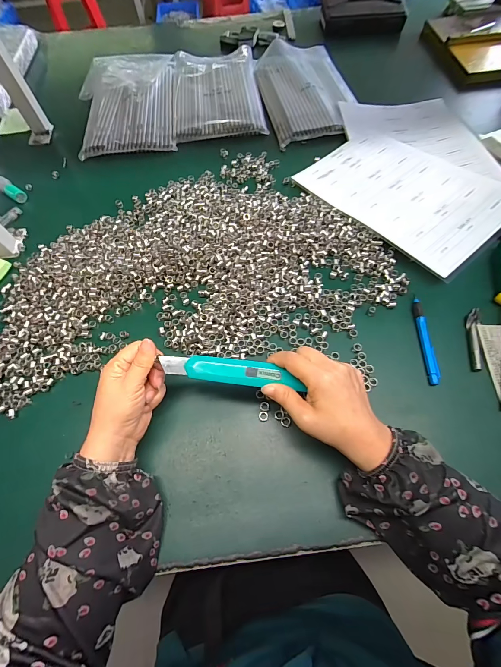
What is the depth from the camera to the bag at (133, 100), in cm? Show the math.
Edge pixels: (125, 55), (125, 153)
Actual size across the view ≈ 20.6 cm
Size in pixels = 153 − 55 = 98 px
Focal length ≈ 300 px
Distance from the camera = focal length × actual size / size in pixels = 300 × 20.6 / 98 = 63.1 cm
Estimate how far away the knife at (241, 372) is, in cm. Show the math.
Edge pixels: (159, 363), (301, 381)
Actual size across the view ≈ 14.5 cm
Size in pixels = √((301 − 159)² + (381 − 363)²) = 143 px
Distance from the camera = focal length × actual size / size in pixels = 300 × 14.5 / 143 = 30.4 cm
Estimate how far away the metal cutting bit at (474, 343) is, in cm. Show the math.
Edge pixels: (471, 310), (475, 371)
Actual size across the view ≈ 7.7 cm
Size in pixels = √((475 − 471)² + (371 − 310)²) = 61 px
Distance from the camera = focal length × actual size / size in pixels = 300 × 7.7 / 61 = 37.9 cm
